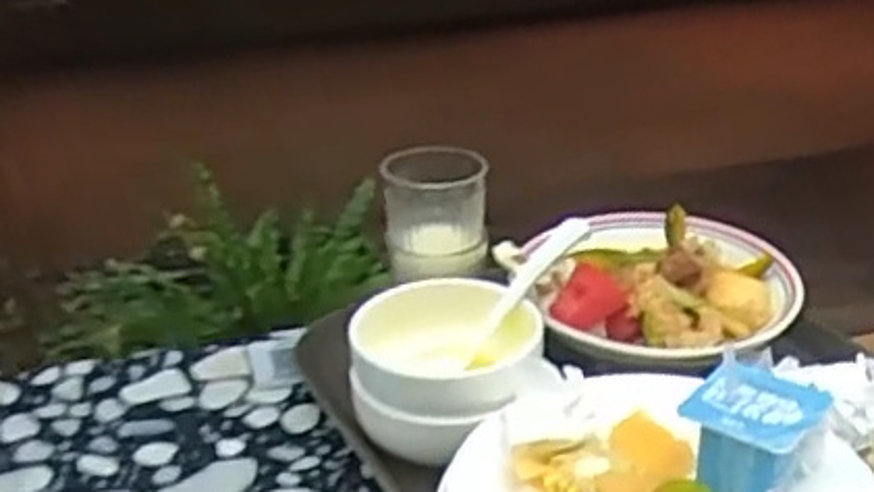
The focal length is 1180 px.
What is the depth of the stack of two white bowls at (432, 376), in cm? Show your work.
Endpoints: (348, 352), (544, 352)
True size ≈ 12.1 cm
Apparent size = 544 − 348 = 196 px
Distance = focal length × true size / apparent size = 1180 × 12.1 / 196 = 72.8 cm
